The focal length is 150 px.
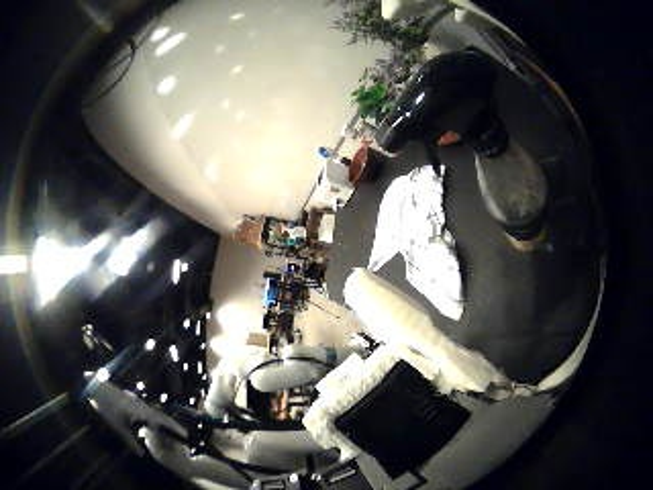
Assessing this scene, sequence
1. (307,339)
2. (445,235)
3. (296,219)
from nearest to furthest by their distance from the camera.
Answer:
1. (445,235)
2. (296,219)
3. (307,339)

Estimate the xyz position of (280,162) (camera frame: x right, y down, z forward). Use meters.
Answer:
(-0.367, -0.662, 1.186)

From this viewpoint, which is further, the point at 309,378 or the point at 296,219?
the point at 296,219

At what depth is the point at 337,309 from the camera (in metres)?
2.436

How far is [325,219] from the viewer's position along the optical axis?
1.577 m

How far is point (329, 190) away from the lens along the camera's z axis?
84.2cm

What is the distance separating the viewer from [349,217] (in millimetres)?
857

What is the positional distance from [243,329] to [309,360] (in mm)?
5930

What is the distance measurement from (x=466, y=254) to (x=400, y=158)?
0.429 m

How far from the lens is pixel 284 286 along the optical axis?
15.153 feet

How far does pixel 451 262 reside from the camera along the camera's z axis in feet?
0.781

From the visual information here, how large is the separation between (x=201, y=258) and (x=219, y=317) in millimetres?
2288

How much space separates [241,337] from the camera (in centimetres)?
469.1

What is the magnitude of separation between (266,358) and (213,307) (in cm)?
618.7

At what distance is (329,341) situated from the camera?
2.366 meters

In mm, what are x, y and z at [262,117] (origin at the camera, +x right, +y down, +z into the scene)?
(-385, -768, 754)

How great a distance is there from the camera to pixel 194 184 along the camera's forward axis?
5.408ft

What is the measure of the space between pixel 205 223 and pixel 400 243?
5183 mm

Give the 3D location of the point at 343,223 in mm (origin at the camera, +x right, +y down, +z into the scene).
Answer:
(114, -107, 919)

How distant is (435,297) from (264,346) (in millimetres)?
5951

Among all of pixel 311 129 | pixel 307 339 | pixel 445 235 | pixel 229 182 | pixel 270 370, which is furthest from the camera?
pixel 307 339

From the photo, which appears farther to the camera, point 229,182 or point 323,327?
point 323,327

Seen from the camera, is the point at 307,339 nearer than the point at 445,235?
No
